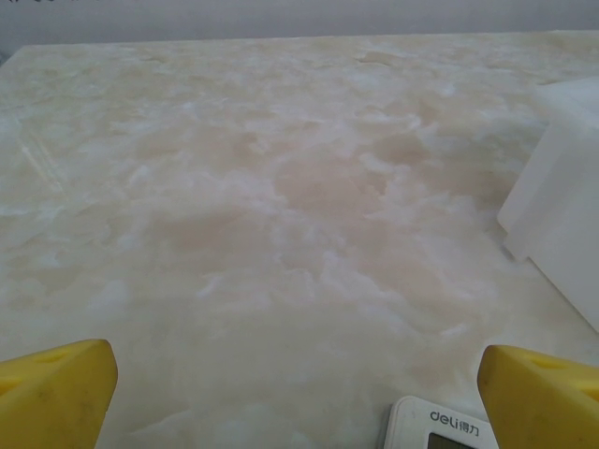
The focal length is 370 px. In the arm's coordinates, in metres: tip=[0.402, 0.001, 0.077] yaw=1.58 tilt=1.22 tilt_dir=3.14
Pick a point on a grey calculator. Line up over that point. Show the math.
Grey calculator: pixel (435, 426)
Where the gripper would land: (292, 433)
Gap right in the image ≈ 0.050 m
Gap up in the image ≈ -0.001 m
Image right, in the arm's axes = (cos(yaw), sin(yaw)) = (cos(1.58), sin(1.58)) = (-0.009, 1.000)
Image up, in the arm's axes = (-sin(yaw), cos(yaw)) = (-1.000, -0.009)
Move = gap right × image right + gap up × image up = 0.050 × (-0.009, 1.000) + (-0.001) × (-1.000, -0.009) = (0.001, 0.050) m
New position = tip + move = (0.402, 0.001) + (0.001, 0.050) = (0.403, 0.051) m
Distance to move = √(0.001² + 0.050²) = 0.050 m
Lined up to begin with (within 0.02 m)? 0.050 ≥ 0.02, so no
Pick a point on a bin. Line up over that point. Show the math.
Bin: pixel (562, 206)
Where the gripper would land: (292, 433)
Gap right in the image ≈ 0.118 m
Gap up in the image ≈ 0.078 m
Image right, in the arm's axes = (cos(yaw), sin(yaw)) = (cos(1.58), sin(1.58)) = (-0.009, 1.000)
Image up, in the arm's axes = (-sin(yaw), cos(yaw)) = (-1.000, -0.009)
Move = gap right × image right + gap up × image up = 0.118 × (-0.009, 1.000) + 0.078 × (-1.000, -0.009) = (-0.079, 0.117) m
New position = tip + move = (0.402, 0.001) + (-0.079, 0.117) = (0.323, 0.118) m
Distance to move = √((-0.079)² + 0.117²) = 0.141 m
Lined up to begin with (within 0.02 m)? 0.141 ≥ 0.02, so no
